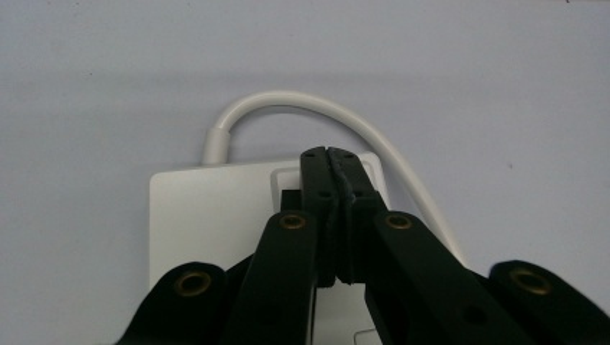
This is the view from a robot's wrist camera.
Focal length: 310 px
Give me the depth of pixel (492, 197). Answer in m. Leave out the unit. 0.150
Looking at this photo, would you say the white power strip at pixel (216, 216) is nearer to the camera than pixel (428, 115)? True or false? True
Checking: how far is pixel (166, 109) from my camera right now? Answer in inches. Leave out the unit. 5.6
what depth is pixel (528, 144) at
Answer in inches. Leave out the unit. 6.4
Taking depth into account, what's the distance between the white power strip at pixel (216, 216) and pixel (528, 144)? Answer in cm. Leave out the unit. 16.1
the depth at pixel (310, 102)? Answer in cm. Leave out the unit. 14.6
